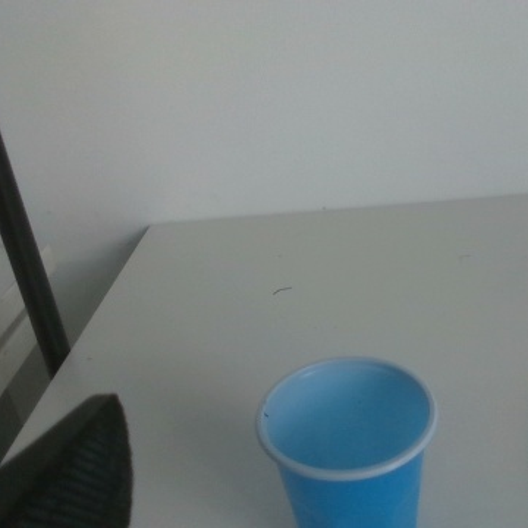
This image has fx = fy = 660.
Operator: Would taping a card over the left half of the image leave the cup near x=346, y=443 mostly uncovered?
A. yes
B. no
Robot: A
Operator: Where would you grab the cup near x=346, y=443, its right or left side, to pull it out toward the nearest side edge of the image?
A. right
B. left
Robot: A
